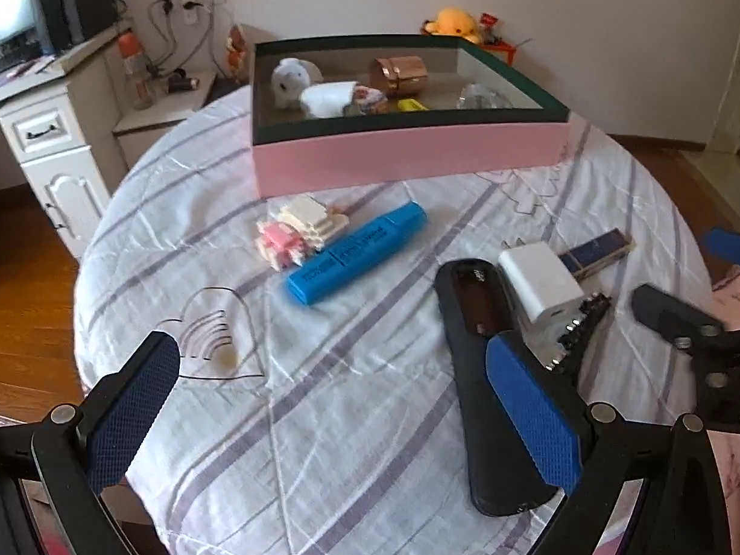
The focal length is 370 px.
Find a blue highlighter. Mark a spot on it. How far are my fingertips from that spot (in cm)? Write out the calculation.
Where the fingertips would meet: at (328, 324), depth ≈ 13.1 cm
Blue highlighter: at (358, 251), depth ≈ 22.0 cm
Ahead = object depth − fingertip depth = 22.0 − 13.1 = 8.9 cm
Right of the fingertips ≈ 1.7 cm
Down from the fingertips ≈ -2.0 cm
Total distance = √(ahead² + right² + down²) = √(8.9² + 1.7² + (-2.0)²) = 9.3 cm
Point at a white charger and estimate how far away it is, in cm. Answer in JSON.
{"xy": [541, 283], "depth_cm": 18.8}
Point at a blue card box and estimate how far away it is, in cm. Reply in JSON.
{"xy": [595, 253], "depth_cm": 21.0}
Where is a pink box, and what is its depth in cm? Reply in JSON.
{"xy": [408, 154], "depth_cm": 27.7}
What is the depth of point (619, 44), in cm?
130.3
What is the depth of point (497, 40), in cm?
120.6
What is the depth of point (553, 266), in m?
0.196
